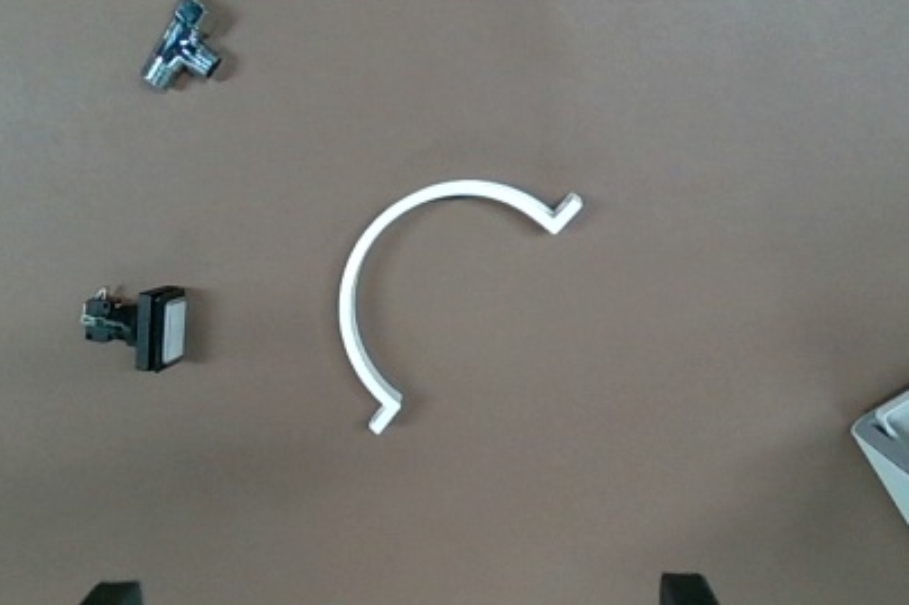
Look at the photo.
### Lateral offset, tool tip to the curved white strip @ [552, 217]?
66 millimetres right.

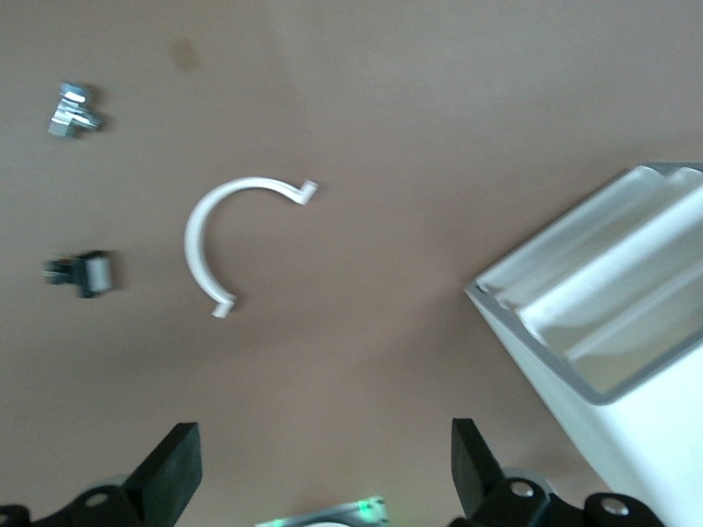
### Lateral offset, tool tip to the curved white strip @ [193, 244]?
179 millimetres left.

